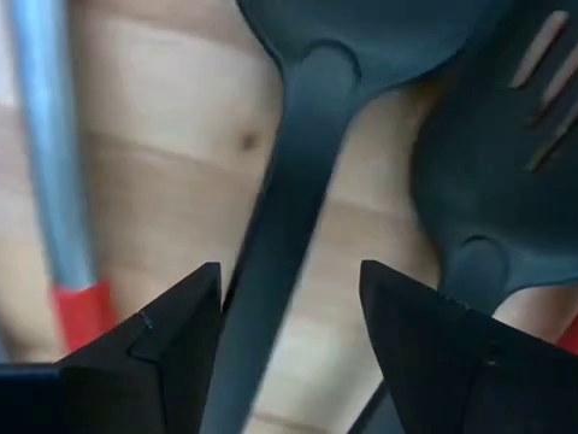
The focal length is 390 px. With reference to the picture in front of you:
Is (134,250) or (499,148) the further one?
(134,250)

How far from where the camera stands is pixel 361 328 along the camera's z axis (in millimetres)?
136

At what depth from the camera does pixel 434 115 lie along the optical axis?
104 mm

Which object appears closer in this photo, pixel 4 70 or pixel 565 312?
pixel 4 70

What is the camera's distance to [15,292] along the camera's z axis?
0.14 m

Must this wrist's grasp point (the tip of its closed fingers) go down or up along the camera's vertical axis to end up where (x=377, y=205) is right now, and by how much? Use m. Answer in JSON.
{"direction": "up", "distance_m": 0.021}

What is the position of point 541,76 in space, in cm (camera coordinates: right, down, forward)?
(6.1, -3.4, 9.8)

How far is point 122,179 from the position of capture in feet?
0.38

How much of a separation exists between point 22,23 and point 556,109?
13.1 cm

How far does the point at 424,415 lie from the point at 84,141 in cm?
11.2

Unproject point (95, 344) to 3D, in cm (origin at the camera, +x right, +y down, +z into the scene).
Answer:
(-3.1, 2.0, 6.1)

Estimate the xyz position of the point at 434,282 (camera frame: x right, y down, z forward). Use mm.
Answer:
(45, 21, 127)

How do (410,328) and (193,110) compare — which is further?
(193,110)

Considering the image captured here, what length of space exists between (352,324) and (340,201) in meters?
0.04

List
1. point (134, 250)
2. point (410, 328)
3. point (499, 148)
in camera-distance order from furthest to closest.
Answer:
point (134, 250) → point (499, 148) → point (410, 328)

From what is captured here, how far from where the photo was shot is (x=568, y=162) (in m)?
0.10

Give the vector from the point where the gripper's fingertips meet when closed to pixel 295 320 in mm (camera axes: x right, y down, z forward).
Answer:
(-1, 17, 26)

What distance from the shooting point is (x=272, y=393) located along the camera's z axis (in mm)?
150

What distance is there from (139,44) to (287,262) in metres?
0.07

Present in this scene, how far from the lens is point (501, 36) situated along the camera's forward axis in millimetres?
97

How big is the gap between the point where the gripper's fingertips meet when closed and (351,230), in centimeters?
2.4

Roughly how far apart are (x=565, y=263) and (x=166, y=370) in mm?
108

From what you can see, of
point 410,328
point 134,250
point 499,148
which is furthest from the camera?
point 134,250

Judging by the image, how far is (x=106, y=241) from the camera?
0.412ft

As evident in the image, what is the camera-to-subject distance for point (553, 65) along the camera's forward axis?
9.8 centimetres

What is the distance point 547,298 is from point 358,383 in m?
0.07

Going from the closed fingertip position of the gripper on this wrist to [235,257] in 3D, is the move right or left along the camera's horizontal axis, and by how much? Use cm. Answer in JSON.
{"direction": "left", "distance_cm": 2.0}
